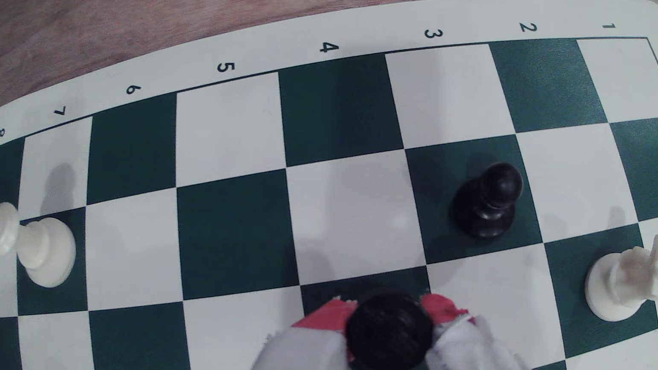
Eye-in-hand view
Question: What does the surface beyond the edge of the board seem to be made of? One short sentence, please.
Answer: It seems to be made of wood.

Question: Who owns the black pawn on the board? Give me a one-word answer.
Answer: Unknown

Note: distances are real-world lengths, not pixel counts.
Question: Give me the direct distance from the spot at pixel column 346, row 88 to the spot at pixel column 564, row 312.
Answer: Around 10.0 cm.

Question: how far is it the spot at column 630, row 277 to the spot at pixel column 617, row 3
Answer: Around 12.6 cm.

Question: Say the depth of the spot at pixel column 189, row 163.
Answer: Around 16.7 cm.

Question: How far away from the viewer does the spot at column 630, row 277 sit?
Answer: Around 12.0 cm.

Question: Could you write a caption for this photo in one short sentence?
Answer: A gripper reaches over a green and white chessboard with a few black and white pieces on it.

